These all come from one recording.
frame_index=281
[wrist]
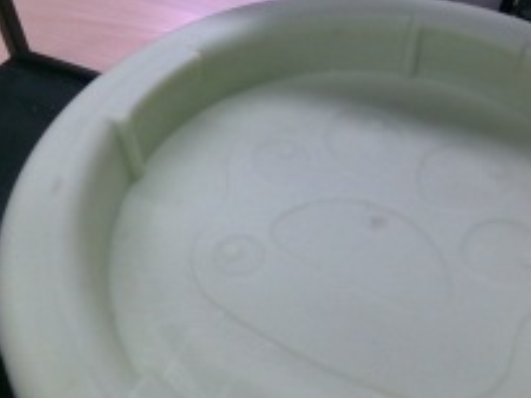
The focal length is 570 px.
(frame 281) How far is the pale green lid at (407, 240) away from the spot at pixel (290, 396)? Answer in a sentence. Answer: A straight line from the pale green lid at (407, 240) to the spot at pixel (290, 396) would be 29 mm long.
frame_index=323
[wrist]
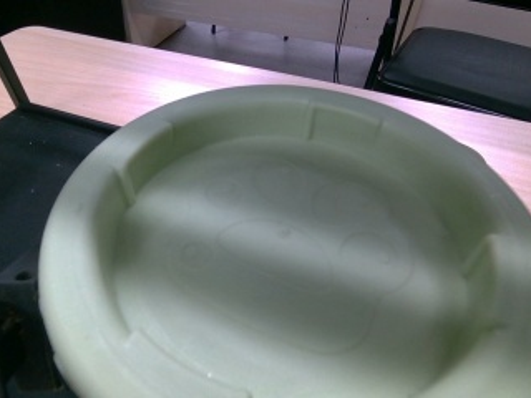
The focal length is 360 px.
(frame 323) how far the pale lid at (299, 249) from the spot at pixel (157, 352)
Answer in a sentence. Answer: The vector from the pale lid at (299, 249) to the spot at pixel (157, 352) has a length of 43 mm.
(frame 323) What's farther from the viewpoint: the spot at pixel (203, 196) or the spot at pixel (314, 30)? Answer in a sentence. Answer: Of the spot at pixel (203, 196) and the spot at pixel (314, 30), the camera is farther from the spot at pixel (314, 30).
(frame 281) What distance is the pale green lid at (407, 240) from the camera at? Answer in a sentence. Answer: In camera coordinates, the pale green lid at (407, 240) has a depth of 84 mm.
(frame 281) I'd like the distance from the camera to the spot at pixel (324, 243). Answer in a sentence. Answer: The estimated depth of the spot at pixel (324, 243) from the camera is 84 mm.
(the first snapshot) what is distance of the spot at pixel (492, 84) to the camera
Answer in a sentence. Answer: Looking through the camera, the spot at pixel (492, 84) is about 109 mm away.
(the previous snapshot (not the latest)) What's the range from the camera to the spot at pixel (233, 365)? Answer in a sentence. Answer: The distance between the lens and the spot at pixel (233, 365) is 72 mm.
